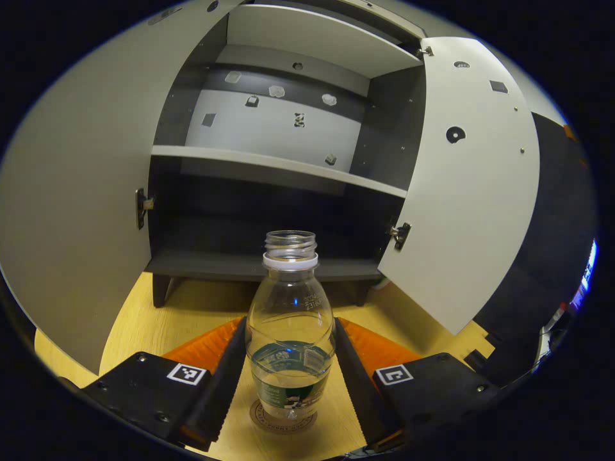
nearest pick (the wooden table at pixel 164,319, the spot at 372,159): The wooden table at pixel 164,319
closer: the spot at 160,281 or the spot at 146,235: The spot at 146,235
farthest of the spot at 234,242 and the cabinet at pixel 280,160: The spot at 234,242
